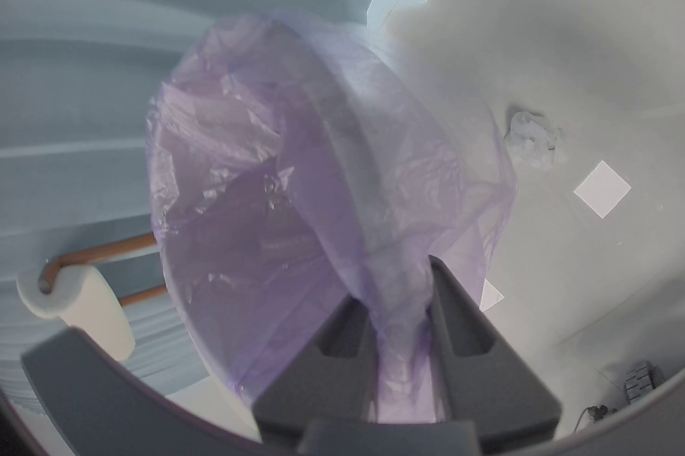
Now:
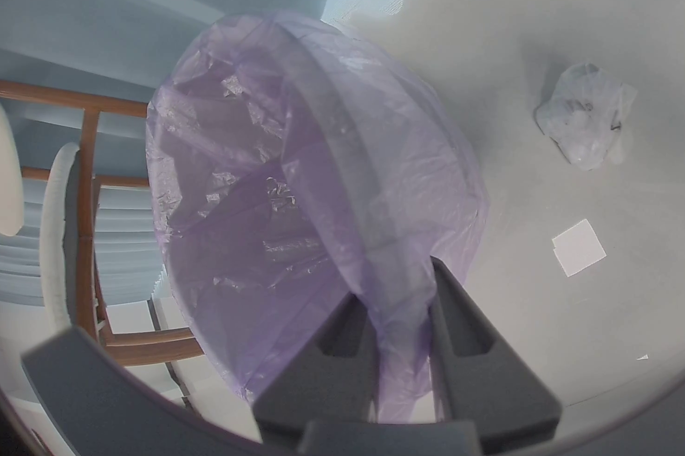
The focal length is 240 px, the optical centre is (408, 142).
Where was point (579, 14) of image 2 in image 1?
[518, 53]
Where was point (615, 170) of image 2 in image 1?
[567, 160]
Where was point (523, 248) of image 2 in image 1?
[521, 224]
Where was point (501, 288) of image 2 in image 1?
[516, 253]
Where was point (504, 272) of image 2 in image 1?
[514, 243]
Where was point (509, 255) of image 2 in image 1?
[514, 231]
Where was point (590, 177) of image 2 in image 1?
[551, 169]
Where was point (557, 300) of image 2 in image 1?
[555, 251]
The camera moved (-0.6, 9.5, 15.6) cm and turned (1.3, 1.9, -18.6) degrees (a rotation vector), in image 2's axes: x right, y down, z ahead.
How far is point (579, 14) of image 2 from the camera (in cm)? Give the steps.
In image 1: (518, 53)
Lens distortion: too large to triangulate
Estimated depth ≈ 26.9 cm
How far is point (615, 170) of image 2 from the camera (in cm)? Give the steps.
In image 1: (567, 160)
Lens distortion: too large to triangulate
Estimated depth ≈ 23.8 cm
